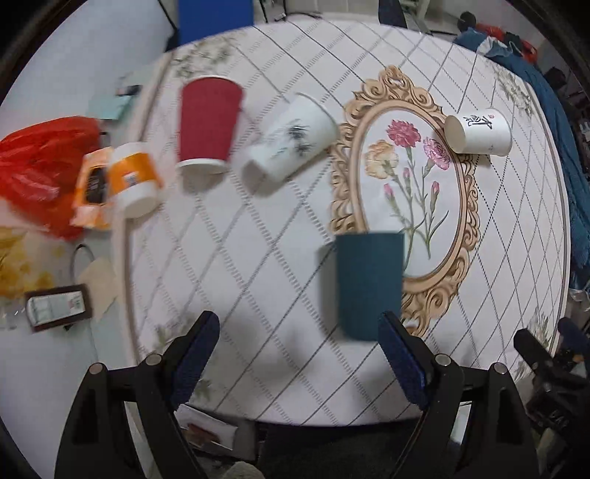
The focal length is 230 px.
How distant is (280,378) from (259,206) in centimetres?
21.9

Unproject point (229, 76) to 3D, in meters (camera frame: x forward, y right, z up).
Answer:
(0.269, -0.104, 0.275)

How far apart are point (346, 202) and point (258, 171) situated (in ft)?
0.368

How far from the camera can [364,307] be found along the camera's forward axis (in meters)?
0.212

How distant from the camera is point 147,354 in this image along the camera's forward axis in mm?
286

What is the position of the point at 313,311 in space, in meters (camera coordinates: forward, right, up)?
(0.257, 0.020, -0.071)

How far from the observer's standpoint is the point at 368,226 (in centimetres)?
25.0

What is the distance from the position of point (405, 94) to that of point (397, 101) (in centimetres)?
2.4

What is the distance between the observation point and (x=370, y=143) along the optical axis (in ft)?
0.818

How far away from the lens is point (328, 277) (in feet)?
0.839

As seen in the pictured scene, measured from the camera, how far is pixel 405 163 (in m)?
0.245

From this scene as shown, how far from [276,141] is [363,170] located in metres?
0.109

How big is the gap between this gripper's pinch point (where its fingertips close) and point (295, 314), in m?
0.135

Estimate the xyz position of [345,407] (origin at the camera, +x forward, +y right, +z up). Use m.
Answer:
(0.252, 0.067, -0.213)

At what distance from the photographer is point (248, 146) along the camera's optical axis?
10.43 inches

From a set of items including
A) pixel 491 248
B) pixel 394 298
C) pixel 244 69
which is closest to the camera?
pixel 394 298

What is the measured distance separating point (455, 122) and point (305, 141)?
0.198m

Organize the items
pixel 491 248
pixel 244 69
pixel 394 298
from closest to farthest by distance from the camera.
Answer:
pixel 394 298, pixel 491 248, pixel 244 69

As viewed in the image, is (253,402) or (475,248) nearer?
(475,248)

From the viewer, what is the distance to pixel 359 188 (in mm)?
251

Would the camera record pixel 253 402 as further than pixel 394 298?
Yes

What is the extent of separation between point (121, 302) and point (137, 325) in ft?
0.165

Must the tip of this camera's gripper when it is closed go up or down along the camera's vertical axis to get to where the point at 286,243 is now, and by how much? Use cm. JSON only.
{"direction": "up", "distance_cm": 4.4}

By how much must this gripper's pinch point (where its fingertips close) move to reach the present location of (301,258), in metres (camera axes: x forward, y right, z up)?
(0.128, 0.006, 0.026)

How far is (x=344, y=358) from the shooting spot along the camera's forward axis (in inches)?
9.97

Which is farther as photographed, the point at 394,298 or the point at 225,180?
the point at 225,180

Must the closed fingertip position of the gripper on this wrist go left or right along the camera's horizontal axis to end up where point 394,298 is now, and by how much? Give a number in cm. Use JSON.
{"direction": "right", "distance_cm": 9.8}
